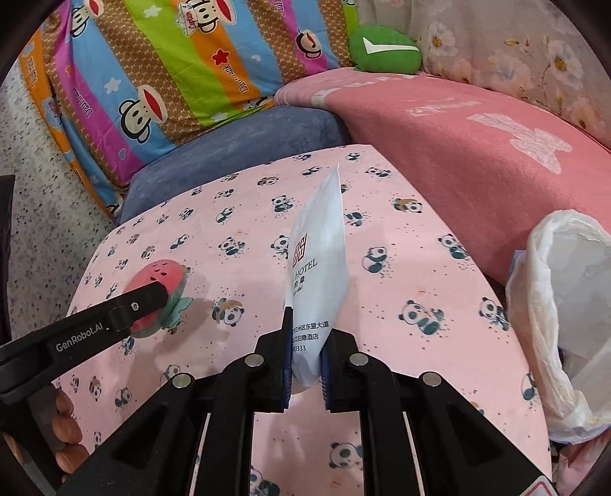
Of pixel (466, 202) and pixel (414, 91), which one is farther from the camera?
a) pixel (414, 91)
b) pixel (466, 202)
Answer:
a
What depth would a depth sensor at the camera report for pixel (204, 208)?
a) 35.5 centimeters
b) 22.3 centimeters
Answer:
a
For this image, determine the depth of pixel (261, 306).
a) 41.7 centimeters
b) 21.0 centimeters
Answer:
b
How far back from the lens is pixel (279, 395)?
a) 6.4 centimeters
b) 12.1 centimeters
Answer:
a
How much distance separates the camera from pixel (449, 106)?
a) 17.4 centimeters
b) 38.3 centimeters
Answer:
b
